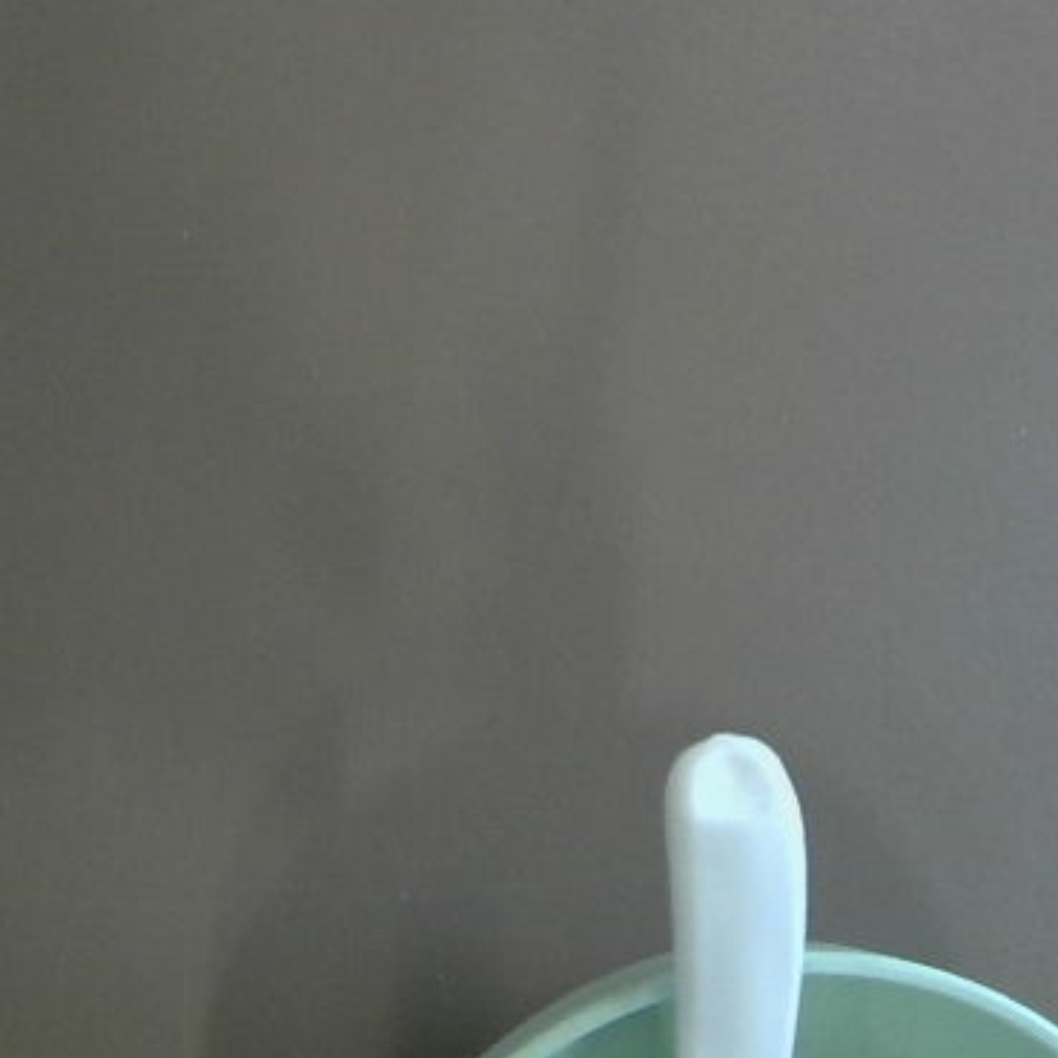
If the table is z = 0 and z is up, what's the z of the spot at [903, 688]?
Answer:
about 0.0 centimetres
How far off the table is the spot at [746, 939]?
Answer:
about 2.3 centimetres
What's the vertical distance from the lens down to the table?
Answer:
about 23.5 centimetres
